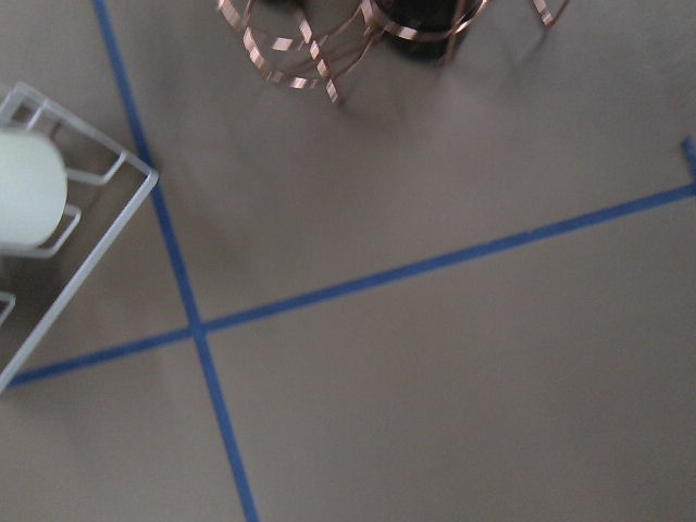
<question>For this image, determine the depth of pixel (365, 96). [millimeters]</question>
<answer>391 millimeters.</answer>
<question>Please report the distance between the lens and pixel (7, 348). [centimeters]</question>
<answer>39.2 centimeters.</answer>
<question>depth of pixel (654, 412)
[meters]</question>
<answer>0.374 meters.</answer>
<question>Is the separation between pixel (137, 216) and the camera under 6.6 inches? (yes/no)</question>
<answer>No.</answer>
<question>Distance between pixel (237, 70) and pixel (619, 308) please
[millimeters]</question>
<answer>344 millimeters.</answer>
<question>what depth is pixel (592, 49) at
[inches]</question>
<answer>15.2 inches.</answer>
